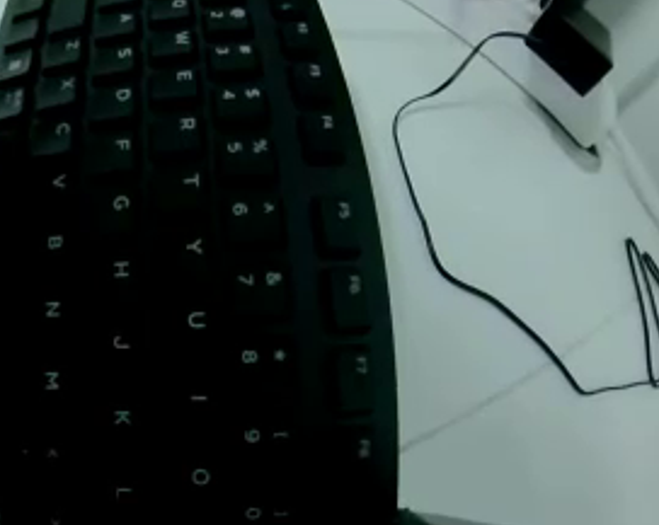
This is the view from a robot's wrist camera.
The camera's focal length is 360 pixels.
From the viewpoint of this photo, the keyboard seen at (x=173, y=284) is 9 cm away.
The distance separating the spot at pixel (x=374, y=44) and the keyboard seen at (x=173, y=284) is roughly 22 cm.
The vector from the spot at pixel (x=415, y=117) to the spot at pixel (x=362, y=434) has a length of 18 cm.
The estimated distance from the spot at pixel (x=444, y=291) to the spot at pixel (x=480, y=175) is 8 cm.
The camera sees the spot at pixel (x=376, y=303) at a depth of 11 cm.
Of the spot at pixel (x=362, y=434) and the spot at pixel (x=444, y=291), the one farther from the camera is the spot at pixel (x=444, y=291).
